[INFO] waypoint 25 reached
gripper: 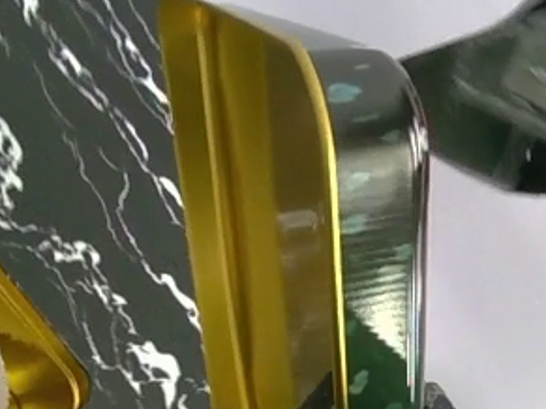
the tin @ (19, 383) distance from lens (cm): 33.1
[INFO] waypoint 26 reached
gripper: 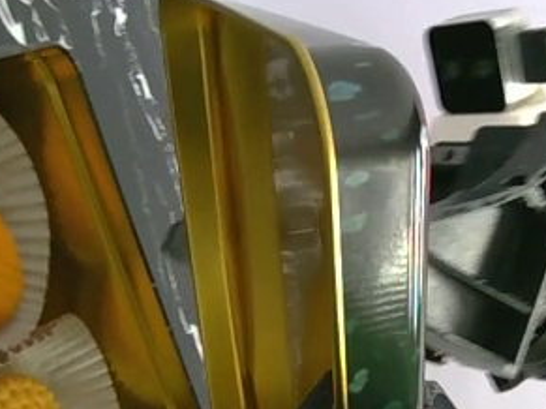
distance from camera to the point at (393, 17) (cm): 61.6
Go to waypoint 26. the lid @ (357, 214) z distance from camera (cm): 9.7
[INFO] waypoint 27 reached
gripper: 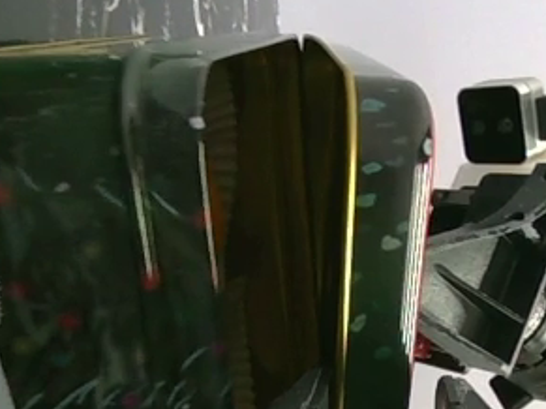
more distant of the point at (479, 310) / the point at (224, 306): point at (479, 310)
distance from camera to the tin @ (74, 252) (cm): 13.0
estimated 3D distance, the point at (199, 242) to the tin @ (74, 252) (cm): 2.1
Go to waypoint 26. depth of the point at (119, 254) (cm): 27.8
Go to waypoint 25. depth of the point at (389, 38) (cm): 62.4
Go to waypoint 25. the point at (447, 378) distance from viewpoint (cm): 74.1
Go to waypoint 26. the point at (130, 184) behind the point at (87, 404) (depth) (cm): 12.9
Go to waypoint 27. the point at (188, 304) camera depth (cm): 13.0
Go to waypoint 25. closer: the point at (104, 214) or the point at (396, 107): point at (396, 107)
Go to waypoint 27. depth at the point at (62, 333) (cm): 13.4
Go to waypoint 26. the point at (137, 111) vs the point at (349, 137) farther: point at (137, 111)
